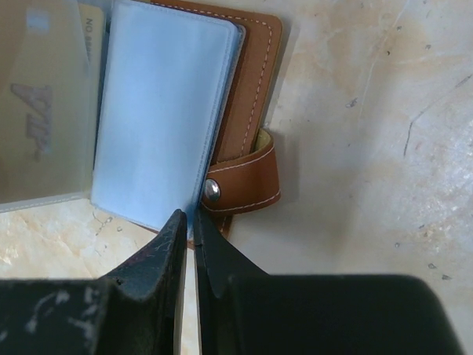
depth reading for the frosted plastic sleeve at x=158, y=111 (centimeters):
14.2
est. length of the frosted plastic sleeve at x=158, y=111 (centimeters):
9.4
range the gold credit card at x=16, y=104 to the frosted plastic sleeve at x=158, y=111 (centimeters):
5.6
